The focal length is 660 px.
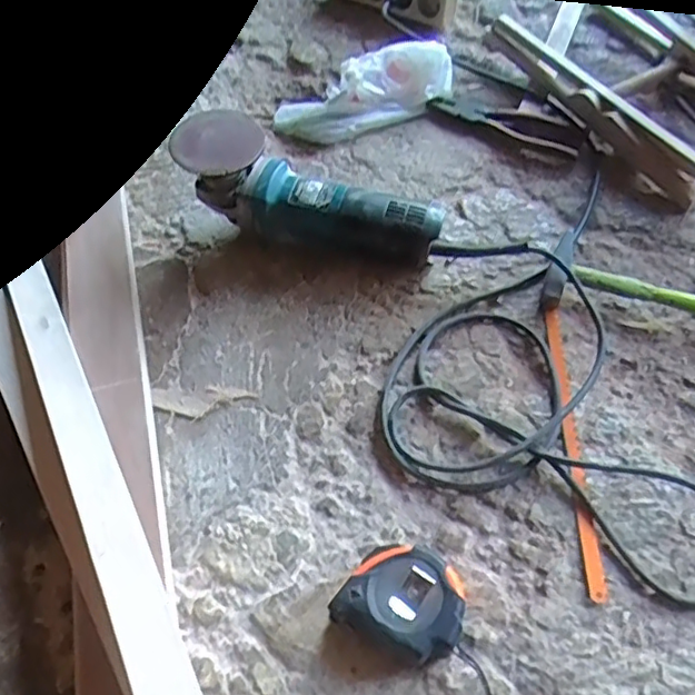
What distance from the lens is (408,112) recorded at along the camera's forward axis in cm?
81.2

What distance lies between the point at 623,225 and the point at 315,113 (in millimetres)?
383

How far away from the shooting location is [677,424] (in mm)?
582

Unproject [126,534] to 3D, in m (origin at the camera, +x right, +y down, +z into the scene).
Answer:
(-0.157, 0.132, 0.469)

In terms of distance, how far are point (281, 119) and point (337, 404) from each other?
16.17 inches

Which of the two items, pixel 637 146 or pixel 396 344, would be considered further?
pixel 637 146

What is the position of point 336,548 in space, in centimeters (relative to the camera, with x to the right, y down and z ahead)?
(-0.9, 15.9, 52.3)

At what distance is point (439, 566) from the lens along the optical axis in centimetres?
47.8

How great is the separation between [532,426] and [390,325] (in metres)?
0.162

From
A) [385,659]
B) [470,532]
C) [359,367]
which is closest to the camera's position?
[385,659]

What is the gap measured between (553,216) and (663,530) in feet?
1.166

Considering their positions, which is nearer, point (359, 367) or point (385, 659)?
point (385, 659)

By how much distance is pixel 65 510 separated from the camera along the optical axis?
0.492 meters

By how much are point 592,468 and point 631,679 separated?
0.152 meters

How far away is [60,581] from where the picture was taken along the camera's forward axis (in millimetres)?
509

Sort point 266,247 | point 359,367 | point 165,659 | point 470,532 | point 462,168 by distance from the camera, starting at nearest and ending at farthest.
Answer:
point 165,659, point 470,532, point 359,367, point 266,247, point 462,168

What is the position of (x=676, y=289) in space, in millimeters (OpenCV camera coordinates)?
(332, -58, 668)

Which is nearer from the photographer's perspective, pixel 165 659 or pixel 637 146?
pixel 165 659

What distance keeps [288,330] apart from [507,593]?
0.997ft

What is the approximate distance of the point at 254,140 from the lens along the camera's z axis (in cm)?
63.7

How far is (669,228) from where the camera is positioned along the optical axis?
0.707m

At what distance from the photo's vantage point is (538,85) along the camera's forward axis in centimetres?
81.8

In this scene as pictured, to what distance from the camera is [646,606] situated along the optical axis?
484 millimetres
